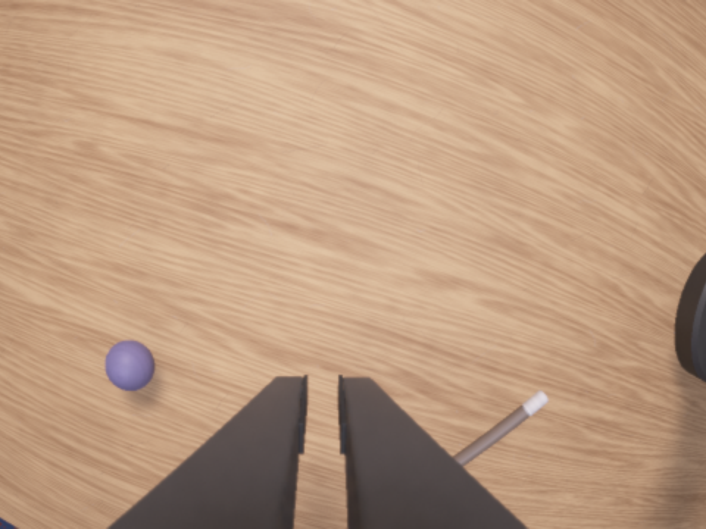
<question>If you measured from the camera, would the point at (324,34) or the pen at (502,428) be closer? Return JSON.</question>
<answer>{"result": "point at (324,34)"}</answer>
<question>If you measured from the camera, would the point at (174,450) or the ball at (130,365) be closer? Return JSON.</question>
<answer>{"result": "ball at (130,365)"}</answer>
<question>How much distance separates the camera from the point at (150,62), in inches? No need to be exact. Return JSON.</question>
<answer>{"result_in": 7}</answer>
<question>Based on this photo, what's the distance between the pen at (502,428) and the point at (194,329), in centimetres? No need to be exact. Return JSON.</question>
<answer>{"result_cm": 17}</answer>
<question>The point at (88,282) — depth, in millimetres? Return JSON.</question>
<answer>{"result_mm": 193}</answer>
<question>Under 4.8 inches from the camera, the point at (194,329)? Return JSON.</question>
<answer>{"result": false}</answer>
